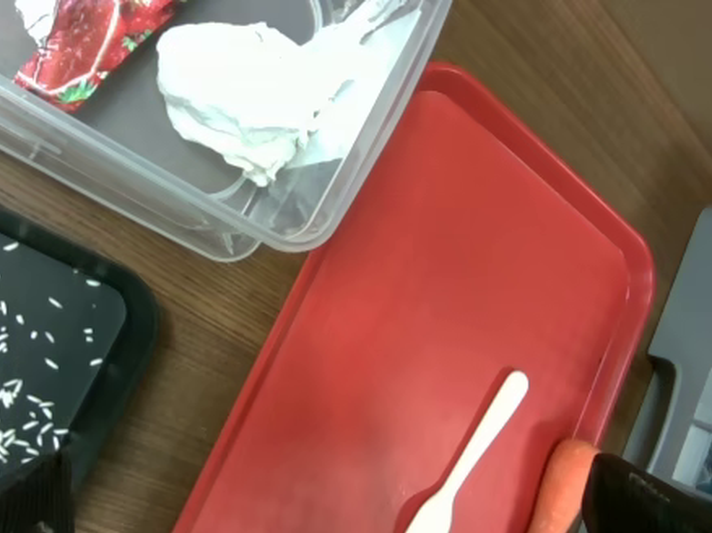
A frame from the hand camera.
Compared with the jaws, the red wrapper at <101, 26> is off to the left.
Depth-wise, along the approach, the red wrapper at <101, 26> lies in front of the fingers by 20.4 cm.
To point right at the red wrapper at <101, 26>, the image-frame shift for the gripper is up.
